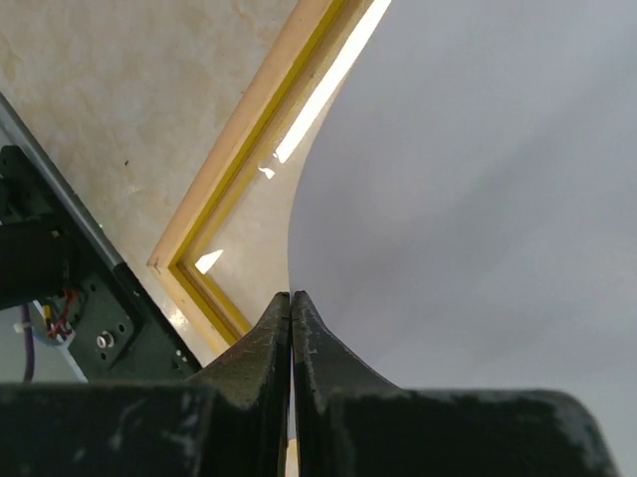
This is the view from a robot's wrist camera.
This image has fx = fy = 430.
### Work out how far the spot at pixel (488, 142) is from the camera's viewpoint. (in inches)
Roughly 7.1 inches.

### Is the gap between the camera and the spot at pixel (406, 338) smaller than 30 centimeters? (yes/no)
Yes.

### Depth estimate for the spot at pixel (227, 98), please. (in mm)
Roughly 241 millimeters.

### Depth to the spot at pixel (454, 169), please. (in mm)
Roughly 189 millimeters.

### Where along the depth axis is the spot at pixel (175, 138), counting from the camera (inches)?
Roughly 10.4 inches.

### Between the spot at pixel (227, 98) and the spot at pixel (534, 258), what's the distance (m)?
Roughly 0.176 meters.

